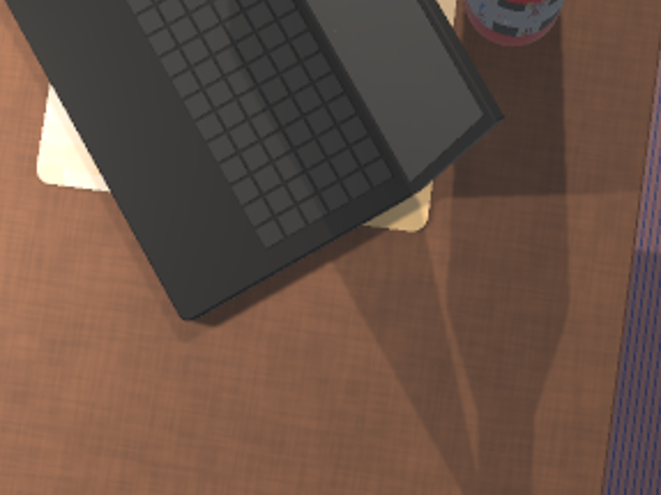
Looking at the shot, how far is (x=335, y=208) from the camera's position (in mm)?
1110

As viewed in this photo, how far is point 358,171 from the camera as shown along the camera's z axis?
111.2cm

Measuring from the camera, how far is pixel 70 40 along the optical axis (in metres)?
1.132

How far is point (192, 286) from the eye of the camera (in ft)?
3.658

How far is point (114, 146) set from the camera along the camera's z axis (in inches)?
44.29

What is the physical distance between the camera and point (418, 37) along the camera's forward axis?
974mm
